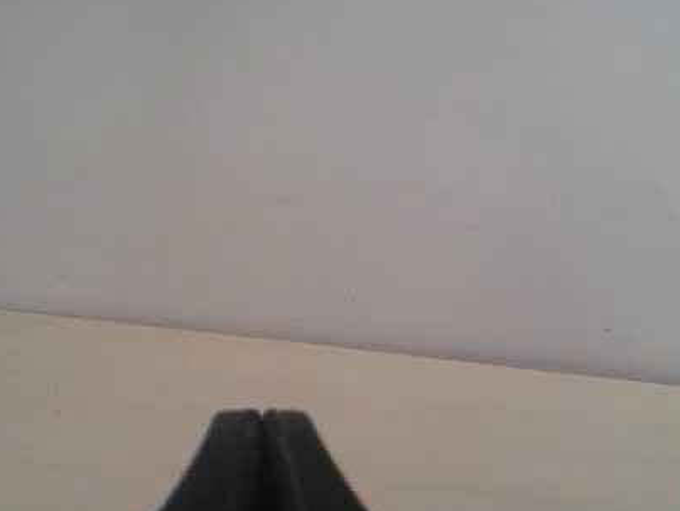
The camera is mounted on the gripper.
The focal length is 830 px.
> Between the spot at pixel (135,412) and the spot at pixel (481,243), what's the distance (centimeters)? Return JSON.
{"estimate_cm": 33.9}
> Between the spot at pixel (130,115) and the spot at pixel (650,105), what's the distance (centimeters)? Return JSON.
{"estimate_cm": 42.5}
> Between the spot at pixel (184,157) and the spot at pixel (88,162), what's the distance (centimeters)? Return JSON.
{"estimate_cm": 7.6}
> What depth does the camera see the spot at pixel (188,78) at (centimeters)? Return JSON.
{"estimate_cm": 63.2}
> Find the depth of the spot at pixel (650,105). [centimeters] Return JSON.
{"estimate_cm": 71.7}
